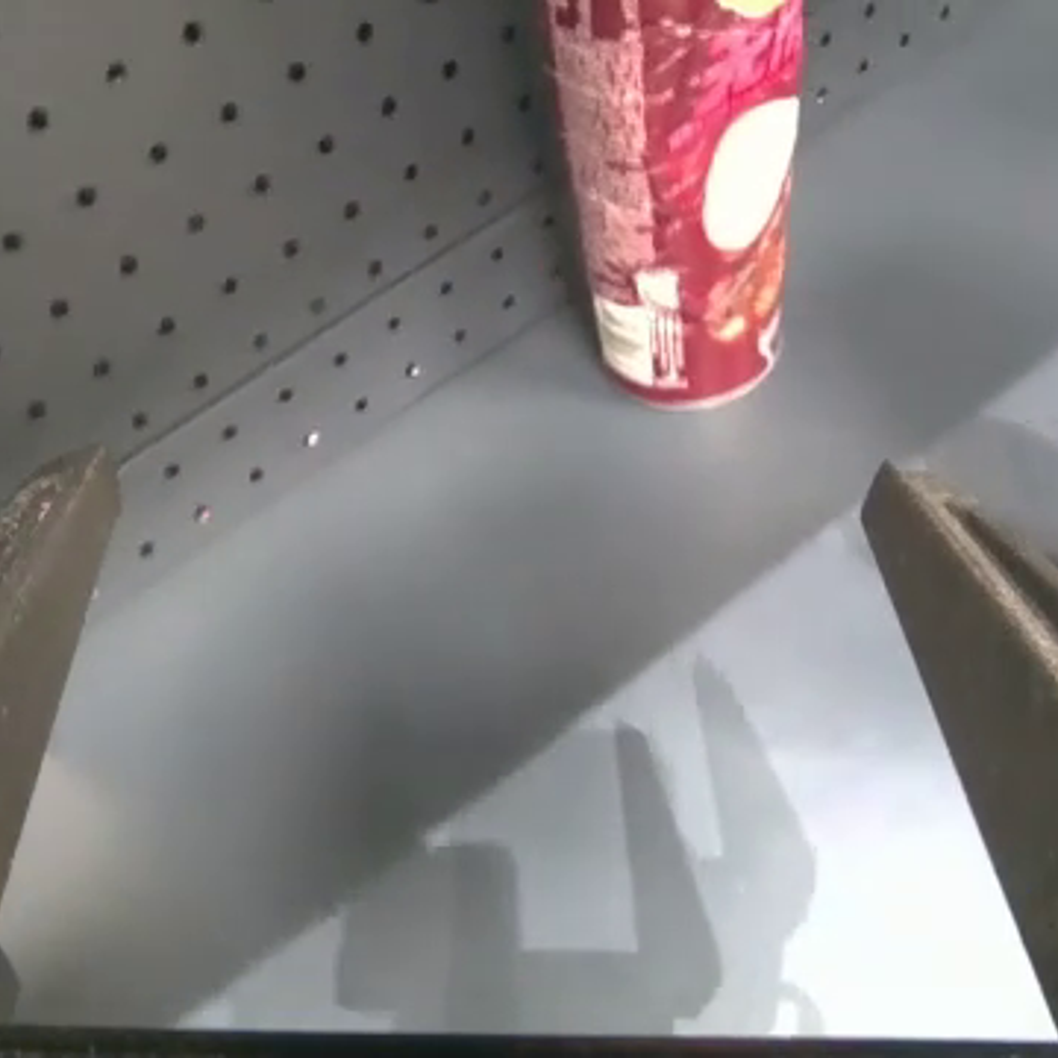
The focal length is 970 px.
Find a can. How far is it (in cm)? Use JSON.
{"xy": [671, 69], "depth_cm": 25.8}
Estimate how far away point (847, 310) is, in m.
0.370
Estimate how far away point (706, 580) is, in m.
0.316
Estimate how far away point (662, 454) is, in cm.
35.1
